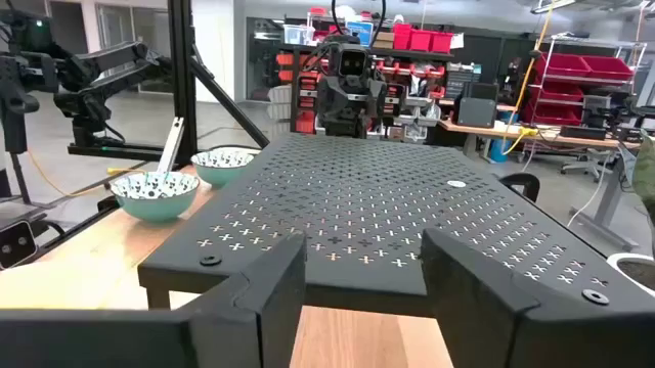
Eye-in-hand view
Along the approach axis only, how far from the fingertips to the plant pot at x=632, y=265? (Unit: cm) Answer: 19.8
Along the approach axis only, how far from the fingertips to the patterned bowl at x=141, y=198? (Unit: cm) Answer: 29.9
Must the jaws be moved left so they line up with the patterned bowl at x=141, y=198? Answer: Yes
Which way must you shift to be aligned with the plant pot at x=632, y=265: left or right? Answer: right
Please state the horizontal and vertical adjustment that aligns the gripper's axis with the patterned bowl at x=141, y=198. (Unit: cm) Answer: left by 25.8, down by 11.3
